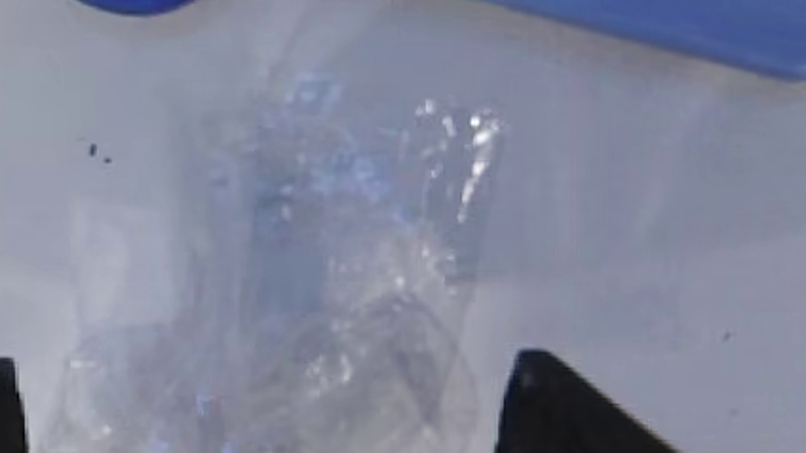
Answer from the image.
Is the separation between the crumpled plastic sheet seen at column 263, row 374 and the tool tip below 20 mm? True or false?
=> False
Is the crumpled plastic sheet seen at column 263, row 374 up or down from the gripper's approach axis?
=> Down
